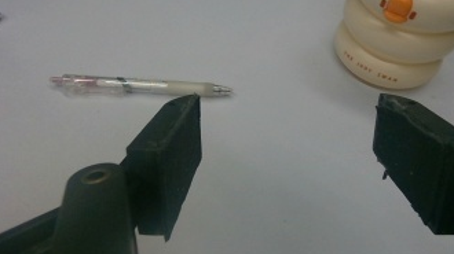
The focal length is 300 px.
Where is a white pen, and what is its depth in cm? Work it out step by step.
Pixel: (80, 84)
Endpoints: (55, 84), (222, 86)
Span in the image = √((222 − 55)² + (86 − 84)²) = 167 px
True span ≈ 13.6 cm
Depth = focal length × true span / span in the image = 300 × 13.6 / 167 = 24.4 cm
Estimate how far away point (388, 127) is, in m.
0.092
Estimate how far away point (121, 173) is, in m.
0.065
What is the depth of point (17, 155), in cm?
20.3
